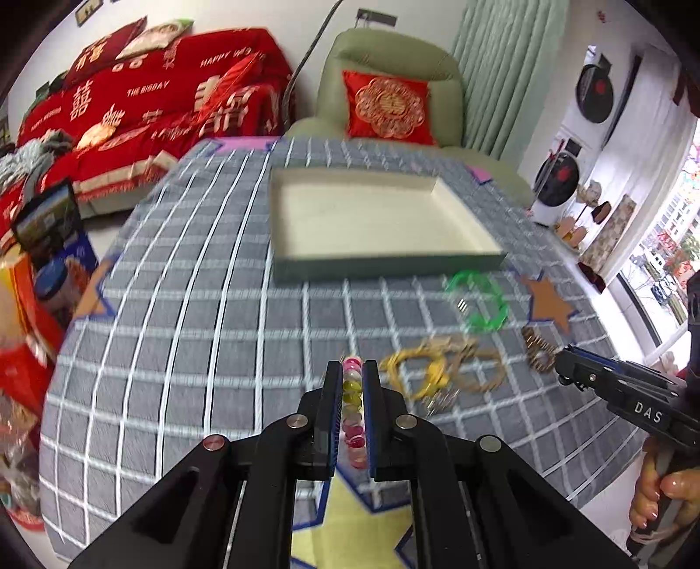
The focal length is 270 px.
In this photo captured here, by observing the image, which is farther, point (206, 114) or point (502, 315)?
point (206, 114)

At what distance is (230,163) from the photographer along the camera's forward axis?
1.327 feet

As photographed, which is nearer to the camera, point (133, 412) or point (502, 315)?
point (133, 412)

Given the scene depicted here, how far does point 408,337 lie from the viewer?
0.241 m

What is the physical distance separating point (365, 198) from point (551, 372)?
0.347m

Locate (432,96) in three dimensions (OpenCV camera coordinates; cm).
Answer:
(39.0, -100.4, 101.2)

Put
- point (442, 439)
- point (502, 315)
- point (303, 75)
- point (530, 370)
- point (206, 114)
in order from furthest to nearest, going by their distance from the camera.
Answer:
point (303, 75), point (206, 114), point (502, 315), point (530, 370), point (442, 439)

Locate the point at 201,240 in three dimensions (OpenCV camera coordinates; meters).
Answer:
(-0.177, -0.070, 0.275)

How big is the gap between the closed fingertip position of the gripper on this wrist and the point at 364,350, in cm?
9.5

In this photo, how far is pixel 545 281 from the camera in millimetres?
353

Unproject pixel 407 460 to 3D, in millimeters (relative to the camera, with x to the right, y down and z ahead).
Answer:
(15, 44, 63)

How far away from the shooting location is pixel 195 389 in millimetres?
174

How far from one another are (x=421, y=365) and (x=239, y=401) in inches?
5.96

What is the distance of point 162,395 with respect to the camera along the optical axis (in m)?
0.162

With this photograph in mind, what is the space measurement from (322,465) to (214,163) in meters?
0.512

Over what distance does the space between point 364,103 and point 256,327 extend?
1.106 metres

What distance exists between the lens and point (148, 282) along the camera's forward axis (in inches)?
8.77

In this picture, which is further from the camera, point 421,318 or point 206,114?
point 206,114

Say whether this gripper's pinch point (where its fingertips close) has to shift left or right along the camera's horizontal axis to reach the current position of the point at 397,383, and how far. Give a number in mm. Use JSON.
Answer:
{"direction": "right", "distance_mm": 36}

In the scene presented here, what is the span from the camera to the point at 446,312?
26.9cm

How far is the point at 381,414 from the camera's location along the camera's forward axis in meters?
0.080

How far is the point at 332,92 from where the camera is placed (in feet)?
3.220

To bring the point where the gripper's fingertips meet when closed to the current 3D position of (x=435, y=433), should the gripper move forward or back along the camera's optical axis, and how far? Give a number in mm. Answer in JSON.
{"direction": "back", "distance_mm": 63}

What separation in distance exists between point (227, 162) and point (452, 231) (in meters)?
0.408

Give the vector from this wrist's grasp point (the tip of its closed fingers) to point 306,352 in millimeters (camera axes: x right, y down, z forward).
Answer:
(-37, 8, 84)

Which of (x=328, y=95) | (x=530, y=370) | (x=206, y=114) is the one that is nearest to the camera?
(x=530, y=370)

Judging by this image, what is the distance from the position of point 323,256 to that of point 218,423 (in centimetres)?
16.4
